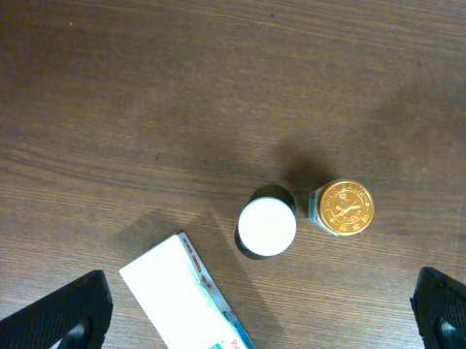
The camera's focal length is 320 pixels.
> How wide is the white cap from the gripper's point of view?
It measures about 30 mm.
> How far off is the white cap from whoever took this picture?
That's 162 mm.
